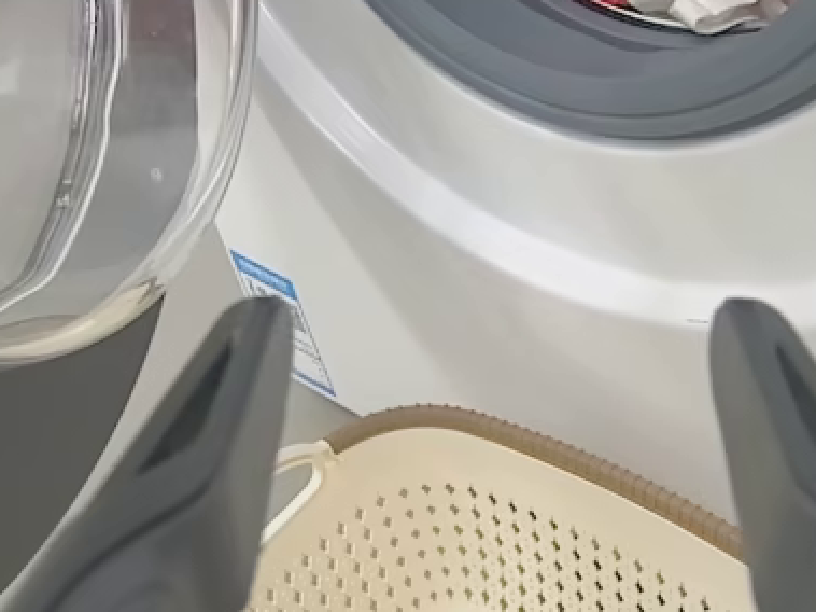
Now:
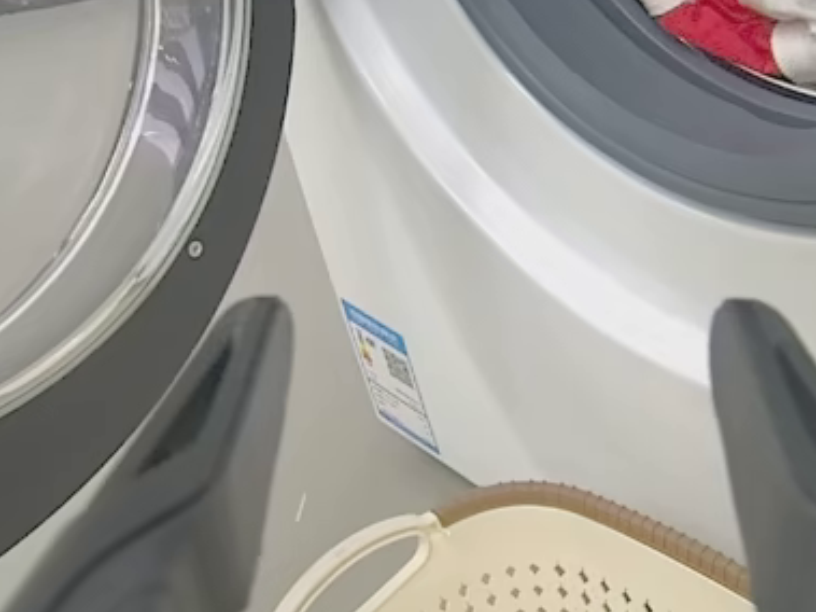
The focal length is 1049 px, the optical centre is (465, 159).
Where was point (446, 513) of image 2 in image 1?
[338, 440]
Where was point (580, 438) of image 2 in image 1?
[463, 363]
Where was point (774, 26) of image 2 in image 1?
out of view
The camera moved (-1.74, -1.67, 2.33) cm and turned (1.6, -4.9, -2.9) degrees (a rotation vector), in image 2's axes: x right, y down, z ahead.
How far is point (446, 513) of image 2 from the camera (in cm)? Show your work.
Same point in image 1: (338, 440)
Lens distortion: small
With the camera's turn undone = (338, 440) rotated by (-1.6, 4.9, 2.9) degrees = (413, 465)
Parallax in y = 465 - 513 = -48 px
Pixels from centre = 465 - 159 = 306 px
Depth = (focal length * move down - pixels from centre * move ahead) / parallax = (1049 * (-1.67) - 306 * 2.33) / (-48) = (-1751.83 - 712.98) / (-48) = -2464.81 / (-48) = 51.4 cm
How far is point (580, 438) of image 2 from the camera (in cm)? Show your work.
Same point in image 1: (463, 363)
Lens distortion: small
With the camera's turn undone = (463, 363) rotated by (-1.6, 4.9, 2.9) degrees = (542, 396)
Parallax in y = 396 - 438 = -42 px
Pixels from centre = 396 - 159 = 237 px
Depth = (focal length * move down - pixels from centre * move ahead) / parallax = (1049 * (-1.67) - 237 * 2.33) / (-42) = (-1751.83 - 552.21) / (-42) = -2304.04 / (-42) = 54.9 cm
